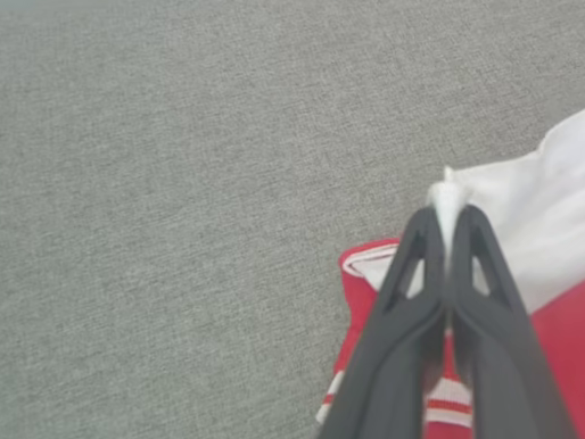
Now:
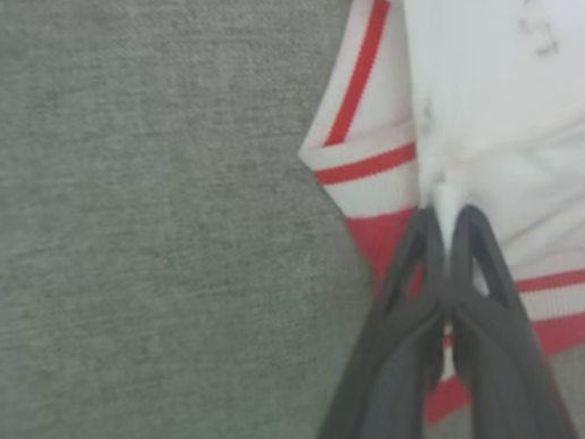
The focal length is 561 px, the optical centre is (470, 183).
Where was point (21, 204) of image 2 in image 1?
out of view
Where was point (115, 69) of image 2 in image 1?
out of view
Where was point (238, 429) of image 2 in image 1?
out of view
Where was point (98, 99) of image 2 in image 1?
out of view
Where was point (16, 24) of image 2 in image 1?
out of view
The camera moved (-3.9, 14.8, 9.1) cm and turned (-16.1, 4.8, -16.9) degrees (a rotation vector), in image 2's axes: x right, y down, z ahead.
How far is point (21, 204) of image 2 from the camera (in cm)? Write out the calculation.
Same point in image 1: out of view, so can't triangulate
Depth ≈ 10.6 cm
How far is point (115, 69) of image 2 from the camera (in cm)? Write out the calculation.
Same point in image 1: out of view, so can't triangulate
Depth ≈ 11.1 cm
